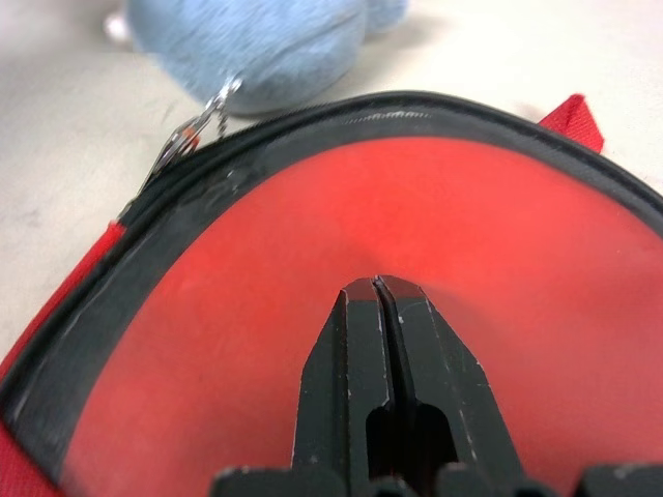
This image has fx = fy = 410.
camera-to-surface at x=284, y=96 distance	14.3 cm
far object the surface at x=421, y=61 vs the paddle at x=414, y=259	the surface at x=421, y=61
sensor-to-surface at x=62, y=333 distance	9.8 cm
